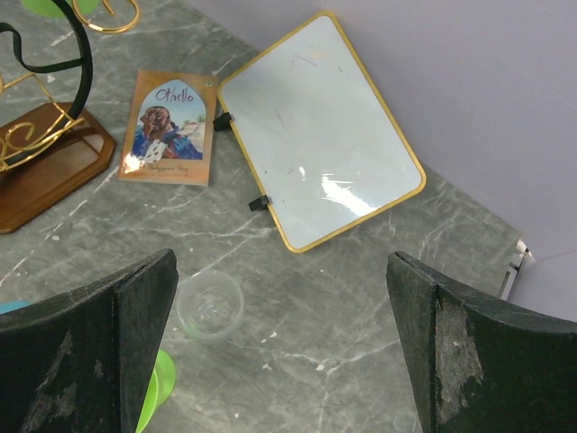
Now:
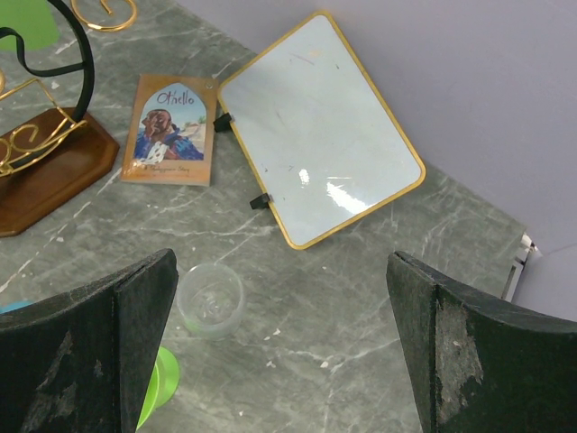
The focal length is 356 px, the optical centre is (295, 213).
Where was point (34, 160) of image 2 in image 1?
[29, 156]
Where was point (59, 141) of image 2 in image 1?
[54, 138]
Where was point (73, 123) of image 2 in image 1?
[70, 119]
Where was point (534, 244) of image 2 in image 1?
[528, 250]
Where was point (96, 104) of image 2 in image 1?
[93, 99]
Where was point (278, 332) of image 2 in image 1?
[274, 335]
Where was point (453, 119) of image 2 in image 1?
[453, 125]
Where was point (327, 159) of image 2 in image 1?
[328, 162]
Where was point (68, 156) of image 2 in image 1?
[63, 153]
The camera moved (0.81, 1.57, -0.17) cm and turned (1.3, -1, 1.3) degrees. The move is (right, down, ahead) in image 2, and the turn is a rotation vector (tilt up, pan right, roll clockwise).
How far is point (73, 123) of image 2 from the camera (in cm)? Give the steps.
Match in image 1: (70, 119)
Lens distortion: small
With the camera's turn undone = (70, 119) rotated by (-1.3, 1, -1.3) degrees = (78, 134)
Parallax in y = 134 - 123 = 11 px
Pixels from centre = 134 - 213 = -79 px
Depth = (focal length × move down - pixels from centre × move ahead) / parallax = (356 × 1.57 - (-79) × (-0.17)) / 11 = (558.92 - 13.43) / 11 = 545.49 / 11 = 49.6 cm
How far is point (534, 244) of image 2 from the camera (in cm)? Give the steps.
Match in image 1: (528, 250)
Lens distortion: small
With the camera's turn undone = (528, 250) rotated by (-1.3, 1, -1.3) degrees = (538, 253)
Parallax in y = 253 - 244 = 9 px, too small to triangulate
Depth by eye ≈ 61.9 cm
